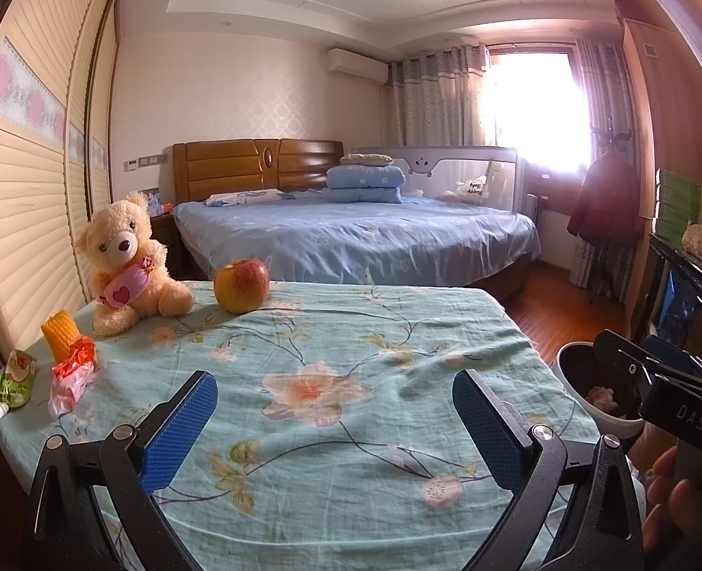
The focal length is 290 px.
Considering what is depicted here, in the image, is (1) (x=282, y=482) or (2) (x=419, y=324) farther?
(2) (x=419, y=324)

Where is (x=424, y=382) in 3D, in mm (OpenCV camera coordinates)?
(78, 101, 287)

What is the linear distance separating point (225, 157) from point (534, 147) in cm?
279.9

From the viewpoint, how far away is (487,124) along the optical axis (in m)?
2.264

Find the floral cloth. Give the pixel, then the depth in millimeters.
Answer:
[346, 356], 337 millimeters

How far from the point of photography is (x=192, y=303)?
1.397 feet

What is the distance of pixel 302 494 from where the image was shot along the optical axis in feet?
0.545

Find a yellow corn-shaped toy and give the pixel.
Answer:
(60, 334)

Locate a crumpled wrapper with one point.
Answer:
(72,380)

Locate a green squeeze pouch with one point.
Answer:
[11, 380]

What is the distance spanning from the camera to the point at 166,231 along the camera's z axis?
1786 mm

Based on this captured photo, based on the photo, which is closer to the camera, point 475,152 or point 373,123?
point 475,152

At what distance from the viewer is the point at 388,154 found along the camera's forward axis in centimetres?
250.4

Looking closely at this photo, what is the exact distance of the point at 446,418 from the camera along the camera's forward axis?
9.37 inches

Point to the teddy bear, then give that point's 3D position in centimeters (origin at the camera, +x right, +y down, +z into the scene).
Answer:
(124,262), at (-33.1, -3.6, 32.8)

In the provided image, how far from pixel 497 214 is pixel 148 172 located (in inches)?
102.63

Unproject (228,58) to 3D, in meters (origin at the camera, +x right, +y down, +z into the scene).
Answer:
(-1.100, -2.150, 1.912)

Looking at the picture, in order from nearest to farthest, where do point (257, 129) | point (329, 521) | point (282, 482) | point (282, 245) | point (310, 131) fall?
1. point (329, 521)
2. point (282, 482)
3. point (282, 245)
4. point (257, 129)
5. point (310, 131)

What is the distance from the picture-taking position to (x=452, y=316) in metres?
0.426

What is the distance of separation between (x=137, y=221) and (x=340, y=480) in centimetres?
43.5

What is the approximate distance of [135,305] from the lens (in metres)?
0.370

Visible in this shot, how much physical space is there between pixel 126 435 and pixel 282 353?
0.286m
